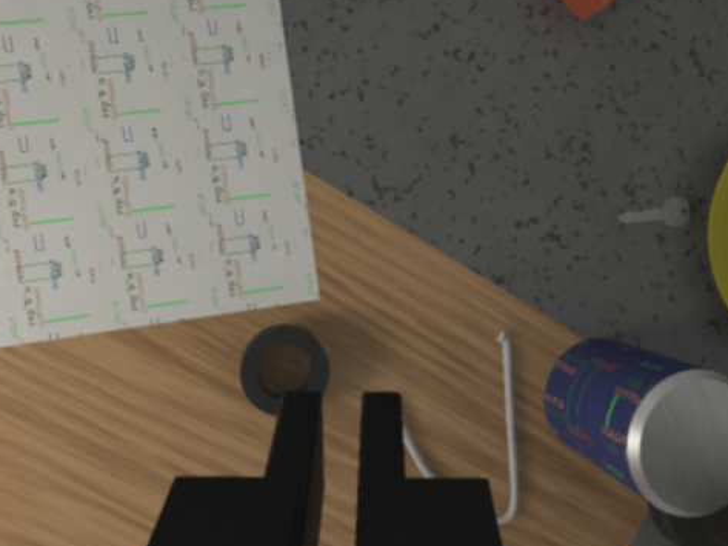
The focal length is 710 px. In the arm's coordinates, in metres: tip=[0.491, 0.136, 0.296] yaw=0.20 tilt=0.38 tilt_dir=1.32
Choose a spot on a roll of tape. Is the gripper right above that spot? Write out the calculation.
Roll of tape: at (268, 342)
Spot straight below the gripper: (280, 293)
Gap right in the image: about -0.007 m
Gap up in the image: about -0.026 m
Image right, in the arm's axes = (cos(yaw), sin(yaw)) = (cos(0.20), sin(0.20)) = (0.980, 0.199)
Image up, in the arm's axes = (-sin(yaw), cos(yaw)) = (-0.199, 0.980)
Move = gap right * image right + gap up * image up = -0.007 * (0.980, 0.199) + (-0.026) * (-0.199, 0.980) = (-0.002, -0.027) m
Goal = tip + move = (0.491, 0.136) + (-0.002, -0.027) = (0.489, 0.109) m
Length of the move = sqrt((-0.002)^2 + (-0.027)^2) = 0.027 m
Lined up (within 0.02 m)? 0.027 >= 0.02, so no
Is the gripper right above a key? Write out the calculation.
Key: at (664, 213)
Spot straight below the gripper: (280, 293)
Gap right in the image: about 0.246 m
Gap up in the image: about 0.049 m
Image right, in the arm's axes = (cos(yaw), sin(yaw)) = (cos(0.20), sin(0.20)) = (0.980, 0.199)
Image up, in the arm's axes = (-sin(yaw), cos(yaw)) = (-0.199, 0.980)
Move = gap right * image right + gap up * image up = 0.246 * (0.980, 0.199) + 0.049 * (-0.199, 0.980) = (0.231, 0.097) m
Goal = tip + move = (0.491, 0.136) + (0.231, 0.097) = (0.722, 0.233) m
Length of the move = sqrt(0.231^2 + 0.097^2) = 0.251 m
Lined up (within 0.02 m)? 0.251 >= 0.02, so no
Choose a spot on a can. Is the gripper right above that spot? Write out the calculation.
Can: at (656, 423)
Spot straight below the gripper: (280, 293)
Gap right in the image: about 0.177 m
Gap up in the image: about -0.055 m
Image right, in the arm's axes = (cos(yaw), sin(yaw)) = (cos(0.20), sin(0.20)) = (0.980, 0.199)
Image up, in the arm's axes = (-sin(yaw), cos(yaw)) = (-0.199, 0.980)
Move = gap right * image right + gap up * image up = 0.177 * (0.980, 0.199) + (-0.055) * (-0.199, 0.980) = (0.184, -0.019) m
Goal = tip + move = (0.491, 0.136) + (0.184, -0.019) = (0.675, 0.117) m
Length of the move = sqrt(0.184^2 + (-0.019)^2) = 0.185 m
Lined up (within 0.02 m)? 0.185 >= 0.02, so no
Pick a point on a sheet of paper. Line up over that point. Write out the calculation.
Sheet of paper: at (8, 153)
Spot straight below the gripper: (280, 293)
Gap right in the image: about -0.148 m
Gap up in the image: about 0.079 m
Image right, in the arm's axes = (cos(yaw), sin(yaw)) = (cos(0.20), sin(0.20)) = (0.980, 0.199)
Image up, in the arm's axes = (-sin(yaw), cos(yaw)) = (-0.199, 0.980)
Move = gap right * image right + gap up * image up = -0.148 * (0.980, 0.199) + 0.079 * (-0.199, 0.980) = (-0.161, 0.048) m
Goal = tip + move = (0.491, 0.136) + (-0.161, 0.048) = (0.330, 0.184) m
Length of the move = sqrt((-0.161)^2 + 0.048^2) = 0.168 m
Lined up to begin with (within 0.02 m)? 0.168 >= 0.02, so no
